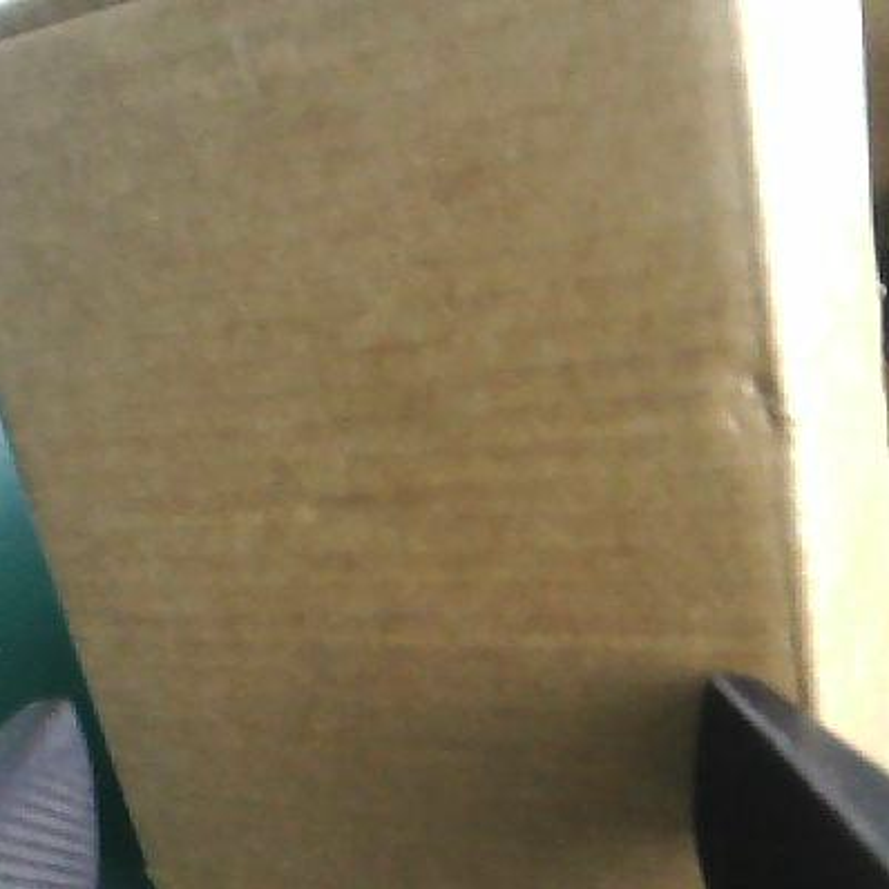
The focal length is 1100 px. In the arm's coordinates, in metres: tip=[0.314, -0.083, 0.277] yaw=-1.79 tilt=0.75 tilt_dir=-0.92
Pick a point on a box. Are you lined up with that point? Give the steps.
Box: at (427, 336)
Going straight down, the gripper lands at: (264, 759)
Offset right in the image ≈ -0.002 m
Offset up in the image ≈ 0.046 m
Image right, in the arm's axes = (cos(yaw), sin(yaw)) = (cos(-1.79), sin(-1.79)) = (-0.217, -0.976)
Image up, in the arm's axes = (-sin(yaw), cos(yaw)) = (0.976, -0.217)
Move = offset right × image right + offset up × image up = -0.002 × (-0.217, -0.976) + 0.046 × (0.976, -0.217) = (0.045, -0.008) m
Target = tip + move = (0.314, -0.083) + (0.045, -0.008) = (0.359, -0.091) m
Length of the move = √(0.045² + (-0.008)²) = 0.046 m
Lined up (within 0.02 m)? 0.046 ≥ 0.02, so no
